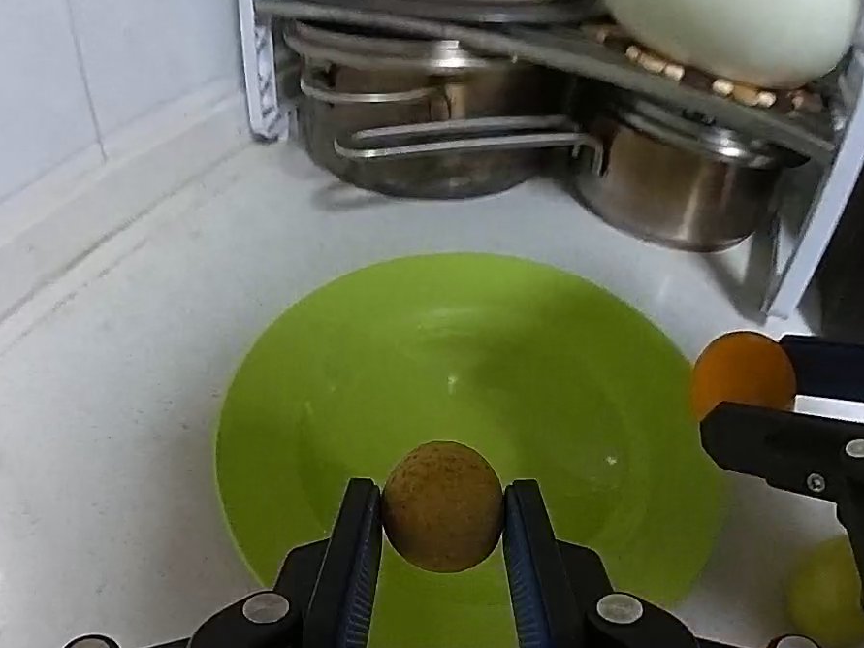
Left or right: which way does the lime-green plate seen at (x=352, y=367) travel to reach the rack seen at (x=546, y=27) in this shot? right
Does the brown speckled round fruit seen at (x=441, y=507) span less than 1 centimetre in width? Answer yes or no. no
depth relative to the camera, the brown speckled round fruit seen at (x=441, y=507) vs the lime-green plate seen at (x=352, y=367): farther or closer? closer
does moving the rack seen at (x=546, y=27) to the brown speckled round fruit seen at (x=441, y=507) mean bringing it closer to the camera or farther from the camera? closer
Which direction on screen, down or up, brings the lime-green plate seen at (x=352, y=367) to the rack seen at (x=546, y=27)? up
